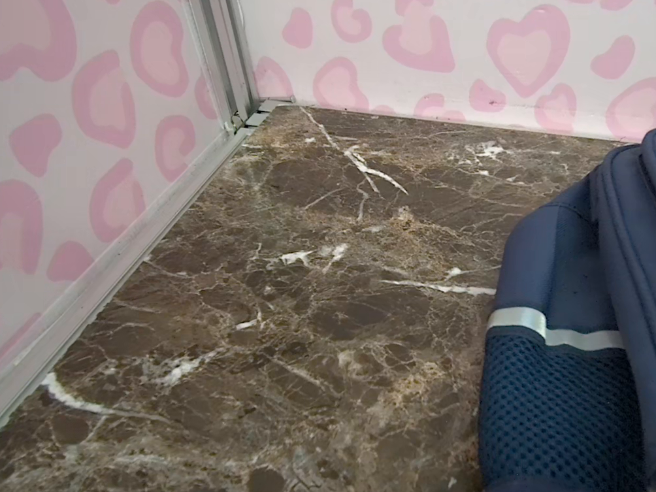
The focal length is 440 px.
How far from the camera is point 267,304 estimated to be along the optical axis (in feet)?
0.90

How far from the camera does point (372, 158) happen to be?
1.236 feet

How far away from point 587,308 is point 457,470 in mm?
95

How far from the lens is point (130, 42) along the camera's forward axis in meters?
0.40

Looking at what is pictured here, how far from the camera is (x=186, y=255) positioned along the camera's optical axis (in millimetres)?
314

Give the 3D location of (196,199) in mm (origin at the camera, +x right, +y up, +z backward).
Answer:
(-92, 31, -358)

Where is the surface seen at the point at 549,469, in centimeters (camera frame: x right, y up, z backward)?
(7.7, -7.3, -13.7)

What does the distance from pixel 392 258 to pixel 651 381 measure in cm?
17.9

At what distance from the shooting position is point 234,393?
23.3 centimetres

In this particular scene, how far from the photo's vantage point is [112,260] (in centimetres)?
40.2

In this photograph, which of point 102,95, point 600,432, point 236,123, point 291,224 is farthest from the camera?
point 236,123

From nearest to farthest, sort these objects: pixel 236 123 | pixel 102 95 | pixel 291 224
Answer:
1. pixel 291 224
2. pixel 102 95
3. pixel 236 123

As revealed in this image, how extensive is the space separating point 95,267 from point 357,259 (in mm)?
220

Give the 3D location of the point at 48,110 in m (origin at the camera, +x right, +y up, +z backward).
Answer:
(-0.179, 0.083, -0.346)

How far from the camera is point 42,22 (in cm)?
33.6

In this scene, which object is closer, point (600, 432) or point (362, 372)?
point (600, 432)

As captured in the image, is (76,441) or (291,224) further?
(291,224)

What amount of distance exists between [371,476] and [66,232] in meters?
0.29

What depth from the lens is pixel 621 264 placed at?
165 mm

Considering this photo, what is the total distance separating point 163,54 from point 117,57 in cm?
5.0

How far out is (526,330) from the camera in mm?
178

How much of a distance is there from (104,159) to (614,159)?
0.37 metres

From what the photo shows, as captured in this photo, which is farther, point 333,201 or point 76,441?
point 333,201
